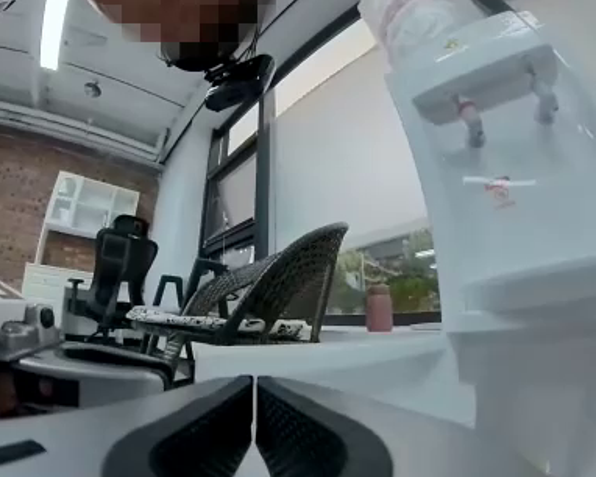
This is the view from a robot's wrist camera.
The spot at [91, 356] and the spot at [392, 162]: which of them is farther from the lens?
The spot at [392, 162].

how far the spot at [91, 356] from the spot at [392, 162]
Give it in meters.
1.25 metres.

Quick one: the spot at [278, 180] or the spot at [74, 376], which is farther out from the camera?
The spot at [278, 180].

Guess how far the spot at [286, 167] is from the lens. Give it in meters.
1.65 metres.

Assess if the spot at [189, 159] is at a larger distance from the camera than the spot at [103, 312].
Yes.

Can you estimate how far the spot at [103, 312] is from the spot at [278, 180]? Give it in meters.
1.57 metres.

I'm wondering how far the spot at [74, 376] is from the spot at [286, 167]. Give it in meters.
1.67 metres.

